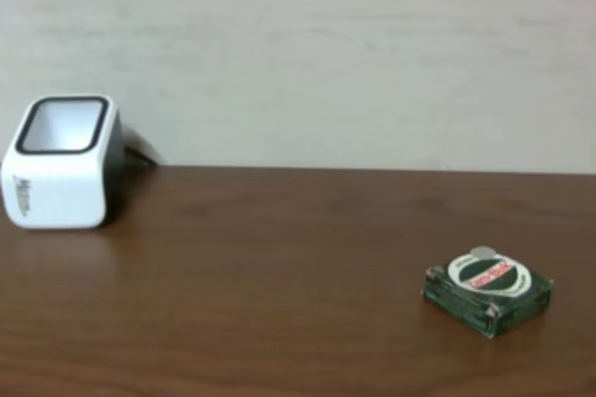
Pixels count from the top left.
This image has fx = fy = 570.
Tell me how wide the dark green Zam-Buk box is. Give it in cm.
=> 7.1 centimetres, roughly.
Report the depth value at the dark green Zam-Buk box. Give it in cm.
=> Close to 38.4 centimetres.
